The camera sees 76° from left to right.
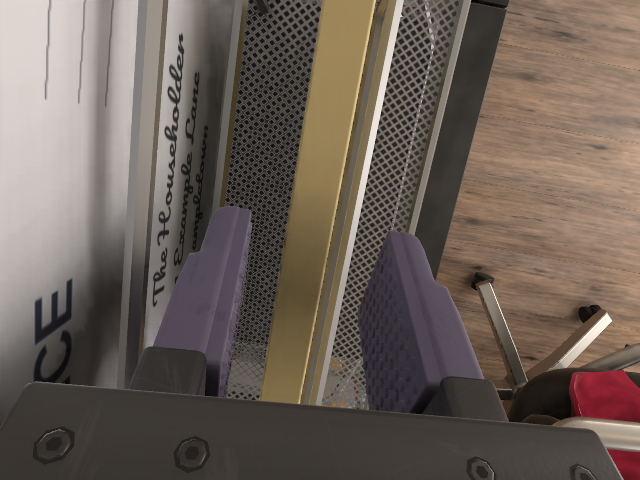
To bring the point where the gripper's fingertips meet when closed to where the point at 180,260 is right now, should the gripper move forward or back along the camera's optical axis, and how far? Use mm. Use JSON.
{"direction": "forward", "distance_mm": 37}

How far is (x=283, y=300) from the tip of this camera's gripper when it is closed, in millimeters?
24

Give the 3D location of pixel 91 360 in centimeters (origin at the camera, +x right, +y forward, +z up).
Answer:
(-5.9, 10.5, -3.1)

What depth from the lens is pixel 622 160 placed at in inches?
44.75

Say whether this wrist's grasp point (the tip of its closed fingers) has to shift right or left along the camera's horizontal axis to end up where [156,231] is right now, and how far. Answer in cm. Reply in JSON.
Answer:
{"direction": "left", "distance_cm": 5.1}

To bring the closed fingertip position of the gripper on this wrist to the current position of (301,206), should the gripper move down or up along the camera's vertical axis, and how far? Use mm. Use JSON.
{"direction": "up", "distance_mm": 20}

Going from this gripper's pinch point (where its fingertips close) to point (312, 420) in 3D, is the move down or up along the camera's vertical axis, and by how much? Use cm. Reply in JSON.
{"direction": "down", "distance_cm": 2.0}

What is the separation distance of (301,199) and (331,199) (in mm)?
10

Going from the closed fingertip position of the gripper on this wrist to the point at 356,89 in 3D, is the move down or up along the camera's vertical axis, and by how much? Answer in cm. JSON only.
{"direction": "up", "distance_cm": 5.6}

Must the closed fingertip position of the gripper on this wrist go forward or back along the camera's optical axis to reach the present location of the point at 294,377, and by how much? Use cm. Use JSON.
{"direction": "forward", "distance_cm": 2.5}

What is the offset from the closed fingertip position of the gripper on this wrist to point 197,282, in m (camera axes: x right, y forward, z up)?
(-0.024, -0.042, -0.001)

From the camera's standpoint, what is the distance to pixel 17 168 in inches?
2.65

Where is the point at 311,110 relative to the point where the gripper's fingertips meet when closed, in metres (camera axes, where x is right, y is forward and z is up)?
(0.000, 0.000, 0.050)

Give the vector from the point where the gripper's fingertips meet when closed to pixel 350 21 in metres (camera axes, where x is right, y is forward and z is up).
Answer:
(0.013, -0.006, 0.075)

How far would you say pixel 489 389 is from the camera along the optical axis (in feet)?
0.266

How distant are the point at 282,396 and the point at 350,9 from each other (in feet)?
0.451

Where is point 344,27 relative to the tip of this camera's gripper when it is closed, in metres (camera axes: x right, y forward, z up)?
(0.011, -0.006, 0.074)

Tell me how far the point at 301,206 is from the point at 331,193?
11 mm

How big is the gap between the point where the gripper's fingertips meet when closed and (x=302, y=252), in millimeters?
13

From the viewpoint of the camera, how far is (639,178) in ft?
3.770
